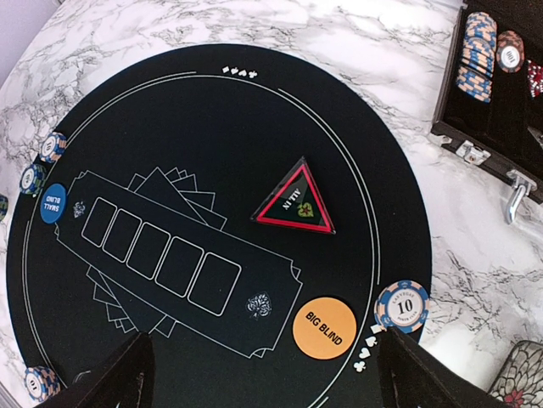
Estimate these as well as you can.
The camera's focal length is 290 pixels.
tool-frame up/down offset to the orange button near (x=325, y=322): 3.4 inches down
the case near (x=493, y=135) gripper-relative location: 8.1 inches right / 2.1 inches up / 5.7 inches forward
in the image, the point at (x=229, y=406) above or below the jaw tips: Below
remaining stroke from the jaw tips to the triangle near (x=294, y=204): 5.9 inches
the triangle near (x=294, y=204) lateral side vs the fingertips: Right
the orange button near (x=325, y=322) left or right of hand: Right
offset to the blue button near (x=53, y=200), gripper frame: 9.8 inches left / 1.4 inches down / 7.7 inches forward
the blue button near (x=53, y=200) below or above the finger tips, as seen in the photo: Above
